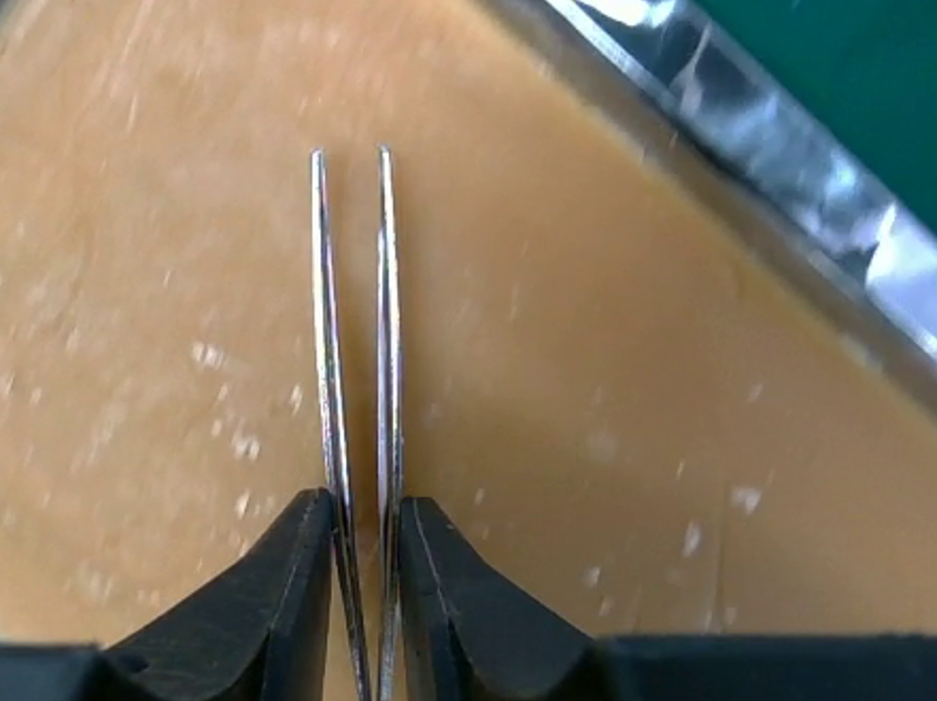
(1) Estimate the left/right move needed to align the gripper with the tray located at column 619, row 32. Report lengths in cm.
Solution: 4.2 centimetres right
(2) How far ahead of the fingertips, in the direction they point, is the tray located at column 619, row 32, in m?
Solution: 0.045 metres
